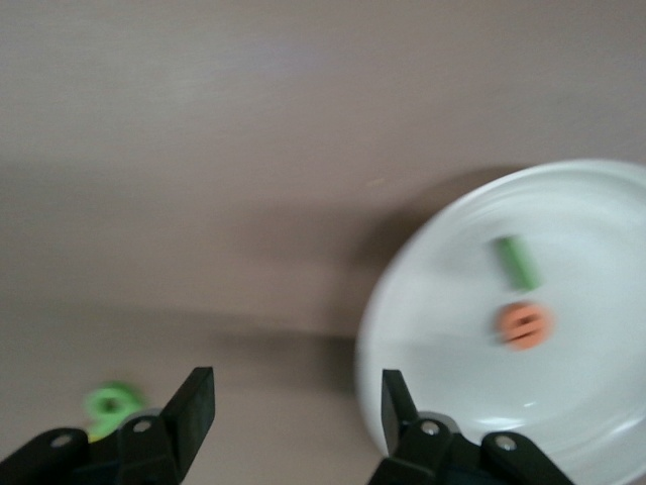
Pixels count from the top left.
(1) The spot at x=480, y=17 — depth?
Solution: 188 mm
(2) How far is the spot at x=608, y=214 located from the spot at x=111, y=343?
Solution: 278 mm
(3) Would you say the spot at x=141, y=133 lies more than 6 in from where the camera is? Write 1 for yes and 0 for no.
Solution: 1
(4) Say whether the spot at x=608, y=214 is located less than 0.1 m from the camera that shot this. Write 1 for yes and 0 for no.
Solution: 0
